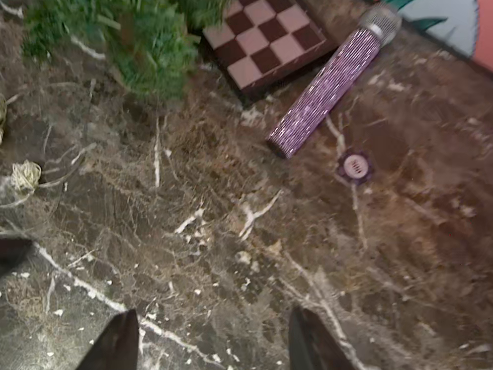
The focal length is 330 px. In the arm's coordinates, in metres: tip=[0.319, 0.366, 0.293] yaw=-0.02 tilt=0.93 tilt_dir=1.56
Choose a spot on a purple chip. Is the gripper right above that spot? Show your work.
Purple chip: at (354, 168)
Where the gripper would land: (213, 323)
Offset right in the picture: about 0.164 m
Offset up in the picture: about 0.153 m
Picture right, in the arm's axes = (cos(yaw), sin(yaw)) = (cos(-0.02), sin(-0.02)) = (1.000, -0.020)
Picture up, in the arm's axes = (-sin(yaw), cos(yaw)) = (0.020, 1.000)
Move = offset right * picture right + offset up * picture up = 0.164 * (1.000, -0.020) + 0.153 * (0.020, 1.000) = (0.167, 0.150) m
Goal = tip + move = (0.319, 0.366) + (0.167, 0.150) = (0.486, 0.516) m
Length of the move = sqrt(0.167^2 + 0.150^2) = 0.224 m
Lined up (within 0.02 m)? 0.224 >= 0.02, so no
